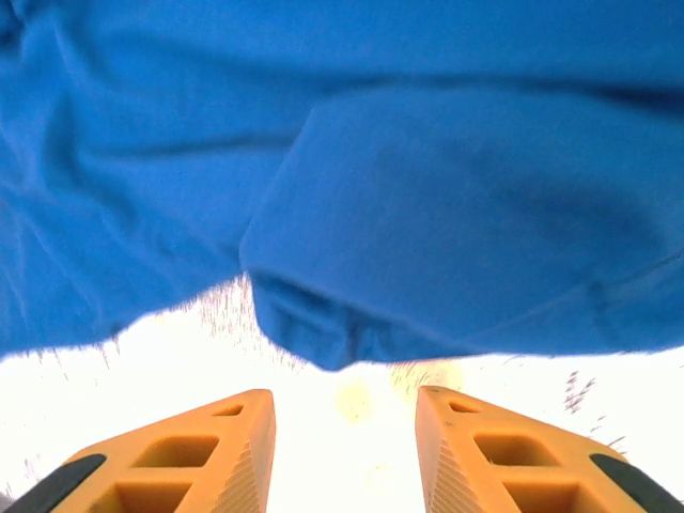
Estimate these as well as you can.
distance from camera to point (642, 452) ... 6 inches
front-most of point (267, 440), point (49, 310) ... point (267, 440)
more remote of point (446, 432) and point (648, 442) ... point (648, 442)
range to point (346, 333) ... 8 inches
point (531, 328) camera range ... 6 inches
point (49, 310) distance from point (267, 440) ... 12 inches
